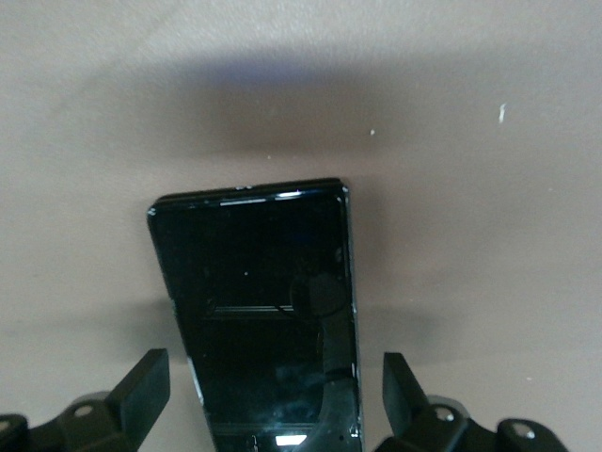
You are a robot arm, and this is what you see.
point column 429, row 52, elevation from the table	0.0 cm
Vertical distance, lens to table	12.4 cm
